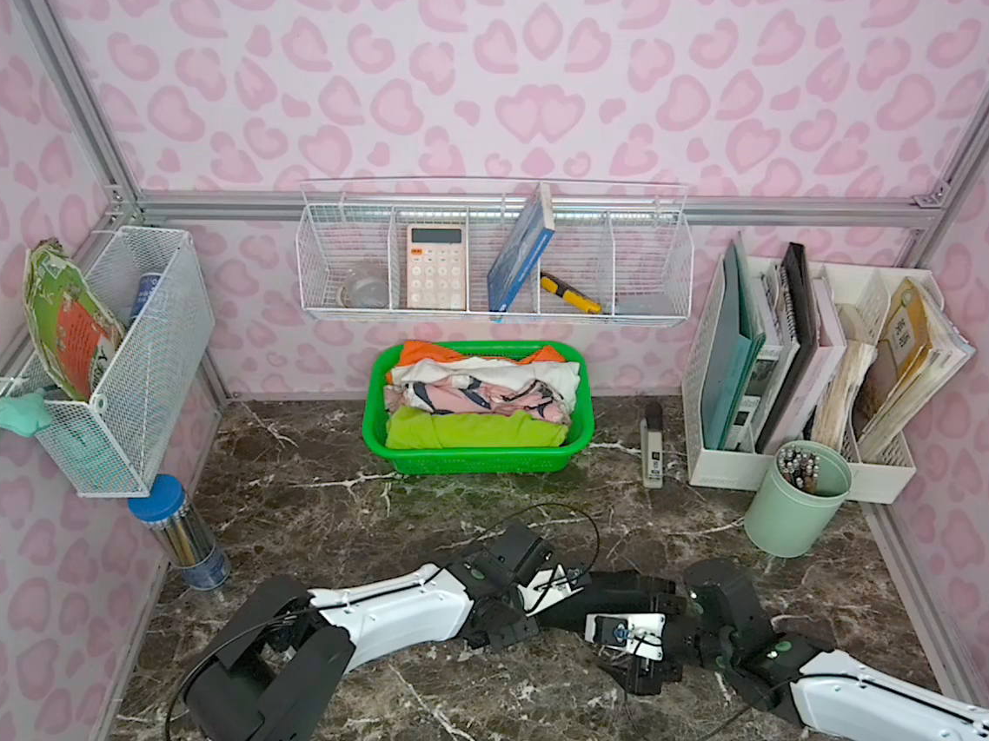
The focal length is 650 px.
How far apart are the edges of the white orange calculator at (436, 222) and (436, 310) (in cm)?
12.9
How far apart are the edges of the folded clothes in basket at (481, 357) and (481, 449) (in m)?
0.17
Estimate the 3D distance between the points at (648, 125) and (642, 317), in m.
0.26
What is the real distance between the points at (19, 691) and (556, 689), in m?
0.66
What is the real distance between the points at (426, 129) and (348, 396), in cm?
52.2
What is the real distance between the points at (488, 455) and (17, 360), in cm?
62.9
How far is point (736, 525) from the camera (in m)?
1.05
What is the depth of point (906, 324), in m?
1.02
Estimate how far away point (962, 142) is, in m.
0.90
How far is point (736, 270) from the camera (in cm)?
96.5
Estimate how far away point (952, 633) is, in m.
0.97
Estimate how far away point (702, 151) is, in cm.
93.2
